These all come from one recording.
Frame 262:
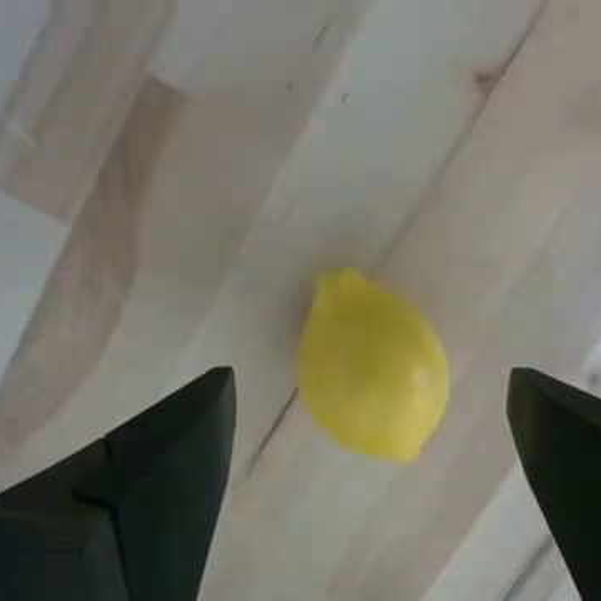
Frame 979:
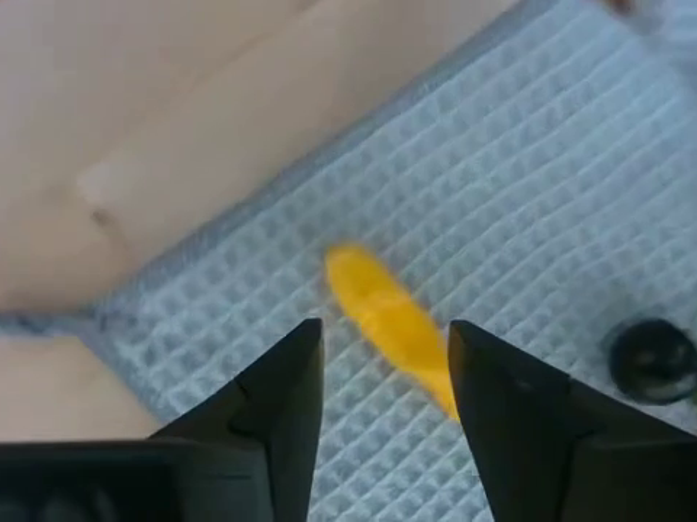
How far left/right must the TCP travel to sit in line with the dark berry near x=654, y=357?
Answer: 7.7 centimeters right
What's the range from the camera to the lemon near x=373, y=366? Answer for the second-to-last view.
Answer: 14.6 centimeters
